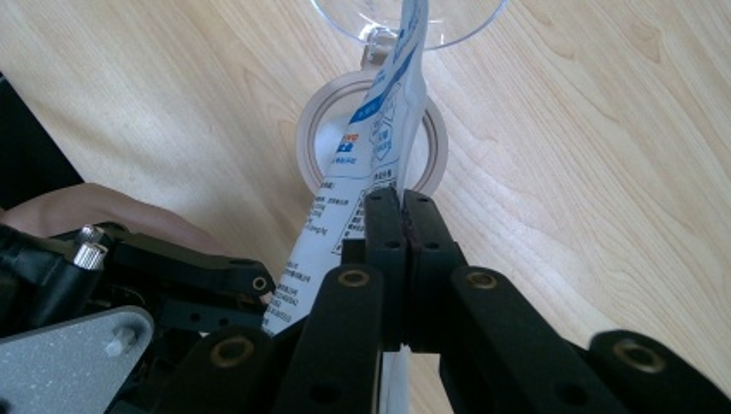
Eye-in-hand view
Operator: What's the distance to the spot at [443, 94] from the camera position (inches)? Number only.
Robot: 11.5
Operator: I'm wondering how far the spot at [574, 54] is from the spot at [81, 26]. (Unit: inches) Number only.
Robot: 14.8
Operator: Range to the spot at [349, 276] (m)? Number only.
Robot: 0.075
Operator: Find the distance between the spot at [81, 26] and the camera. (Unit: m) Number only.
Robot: 0.267
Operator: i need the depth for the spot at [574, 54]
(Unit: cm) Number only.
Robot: 30.3
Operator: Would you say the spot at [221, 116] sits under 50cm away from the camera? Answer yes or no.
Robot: Yes
